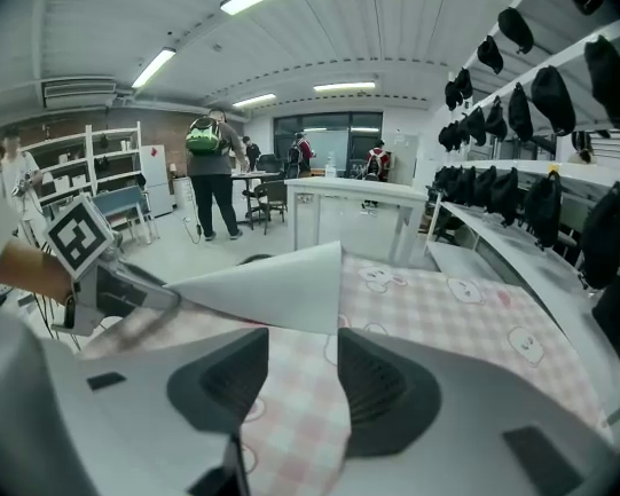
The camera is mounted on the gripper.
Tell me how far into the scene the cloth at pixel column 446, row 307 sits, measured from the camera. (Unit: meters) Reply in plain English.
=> Depth: 0.23 meters.
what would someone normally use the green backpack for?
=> carrying belongings
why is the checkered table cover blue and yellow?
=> it's not, it's pink and white
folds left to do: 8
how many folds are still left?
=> 8 folds
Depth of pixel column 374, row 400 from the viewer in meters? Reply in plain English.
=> It's about 0.07 meters away.
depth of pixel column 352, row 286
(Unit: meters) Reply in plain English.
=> I'd estimate 0.29 meters.
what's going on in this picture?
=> a gripper is held over a table with a pink and white checkered cover in a workroom, with several people in the background and black bags hanging along the right side.
